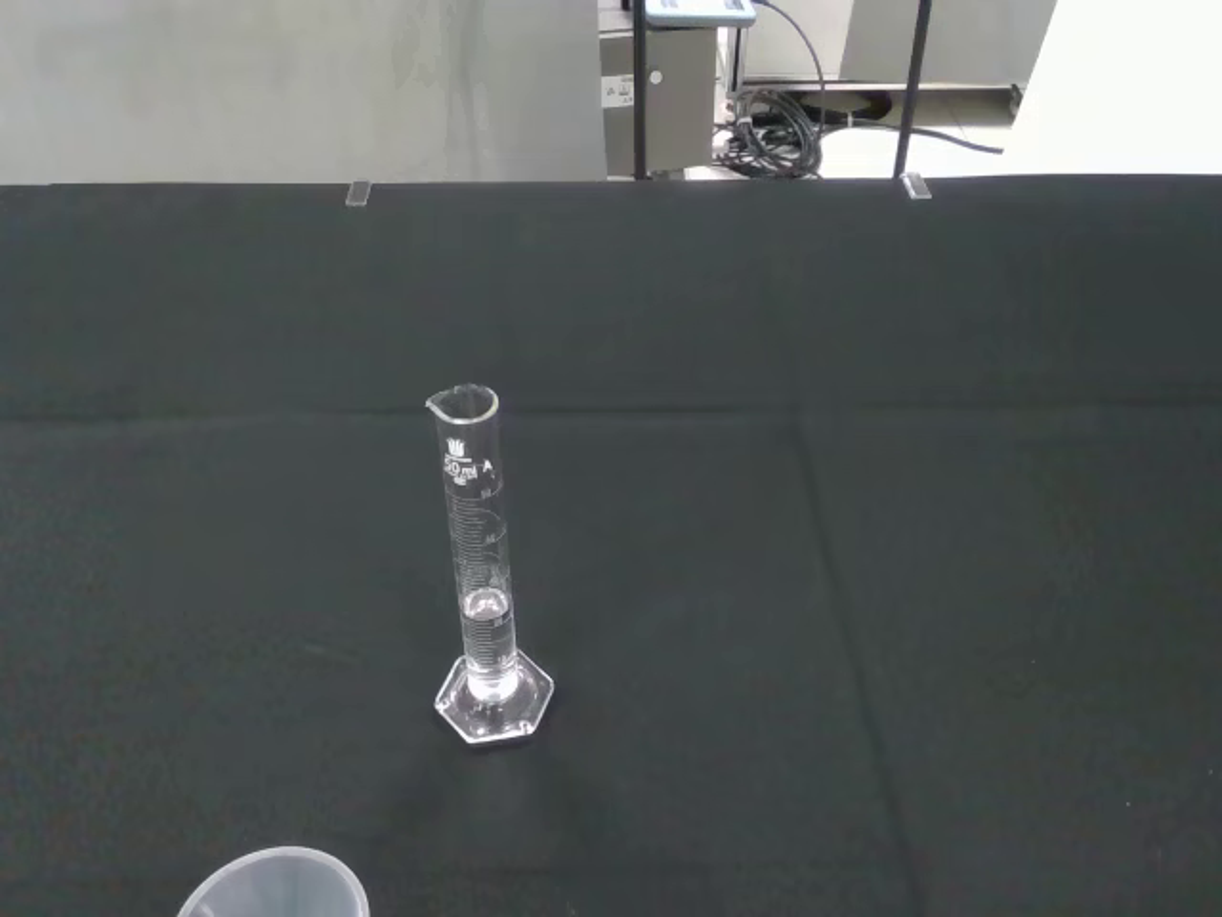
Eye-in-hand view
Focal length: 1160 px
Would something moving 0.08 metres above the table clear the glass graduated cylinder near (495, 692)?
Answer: no
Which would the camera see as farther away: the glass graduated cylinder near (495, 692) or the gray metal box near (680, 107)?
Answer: gray metal box
